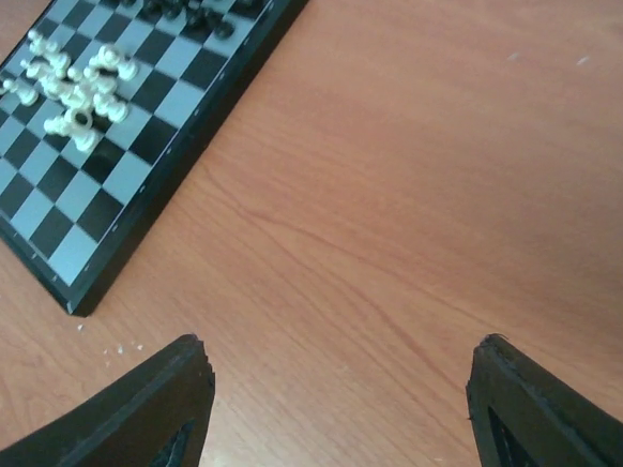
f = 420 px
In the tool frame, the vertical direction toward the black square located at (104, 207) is down.
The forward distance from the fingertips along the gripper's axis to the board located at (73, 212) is 7.7 inches.
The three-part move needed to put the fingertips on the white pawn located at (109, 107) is 6.8 inches left, 0.2 inches up and 9.4 inches forward.
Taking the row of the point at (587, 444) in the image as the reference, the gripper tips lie above it.
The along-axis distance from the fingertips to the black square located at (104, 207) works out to 7.5 inches.
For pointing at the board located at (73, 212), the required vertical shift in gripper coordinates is down.
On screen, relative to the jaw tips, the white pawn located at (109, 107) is higher.
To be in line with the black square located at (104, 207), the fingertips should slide 6.5 inches left.
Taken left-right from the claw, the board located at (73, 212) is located 7.6 inches left.
